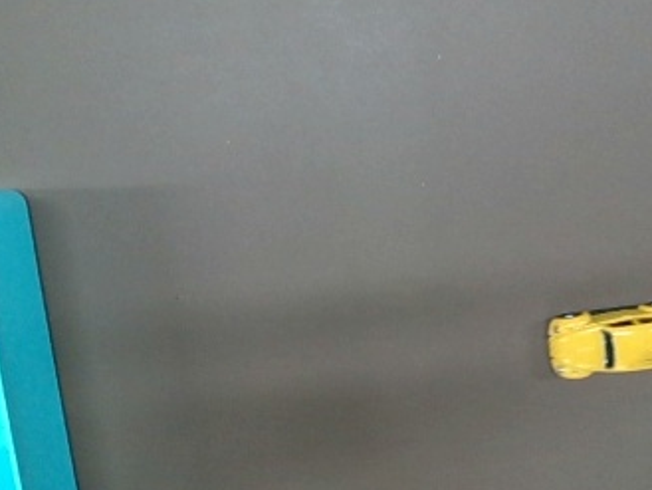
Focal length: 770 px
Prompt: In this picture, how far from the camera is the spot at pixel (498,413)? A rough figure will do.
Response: 587 mm

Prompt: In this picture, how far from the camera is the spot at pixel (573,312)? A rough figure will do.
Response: 571 mm

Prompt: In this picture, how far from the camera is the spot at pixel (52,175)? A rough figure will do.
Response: 571 mm

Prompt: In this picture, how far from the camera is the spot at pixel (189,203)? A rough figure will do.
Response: 570 mm

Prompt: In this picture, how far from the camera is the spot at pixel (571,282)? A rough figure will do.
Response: 568 mm

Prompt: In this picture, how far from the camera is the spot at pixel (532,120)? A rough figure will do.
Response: 549 mm

